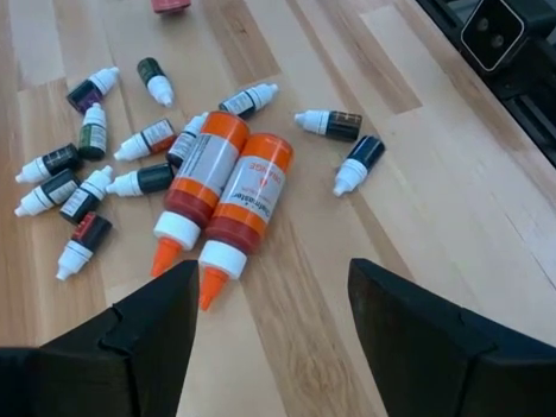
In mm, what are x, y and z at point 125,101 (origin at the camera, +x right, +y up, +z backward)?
(-128, 90, -313)

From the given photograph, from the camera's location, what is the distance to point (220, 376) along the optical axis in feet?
0.737

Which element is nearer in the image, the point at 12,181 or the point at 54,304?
the point at 54,304

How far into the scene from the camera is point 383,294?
0.086m

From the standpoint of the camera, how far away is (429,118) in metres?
0.305

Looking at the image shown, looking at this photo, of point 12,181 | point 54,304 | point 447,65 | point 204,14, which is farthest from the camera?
point 204,14

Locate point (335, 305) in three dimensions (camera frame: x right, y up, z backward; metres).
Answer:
(0.035, -0.061, -0.244)

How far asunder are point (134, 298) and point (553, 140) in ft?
1.057

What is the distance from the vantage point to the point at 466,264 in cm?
25.6

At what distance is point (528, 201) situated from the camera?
0.276 metres

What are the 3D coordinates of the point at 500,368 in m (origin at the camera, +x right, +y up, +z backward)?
(0.030, -0.022, -0.055)

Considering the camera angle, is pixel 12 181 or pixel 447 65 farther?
pixel 447 65

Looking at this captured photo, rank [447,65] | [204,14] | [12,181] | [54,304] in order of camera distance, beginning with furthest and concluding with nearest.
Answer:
[204,14]
[447,65]
[12,181]
[54,304]

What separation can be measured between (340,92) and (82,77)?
22.3cm

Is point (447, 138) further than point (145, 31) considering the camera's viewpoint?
No

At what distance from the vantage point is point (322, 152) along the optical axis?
11.49 inches

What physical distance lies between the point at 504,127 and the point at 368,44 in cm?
12.7

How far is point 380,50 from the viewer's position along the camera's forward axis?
33.5 cm

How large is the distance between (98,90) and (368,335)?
0.295 metres

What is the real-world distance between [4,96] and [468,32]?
0.390 meters

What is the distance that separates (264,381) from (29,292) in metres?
0.167

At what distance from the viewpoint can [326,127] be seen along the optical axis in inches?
11.21

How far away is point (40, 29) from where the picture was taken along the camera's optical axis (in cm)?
35.2
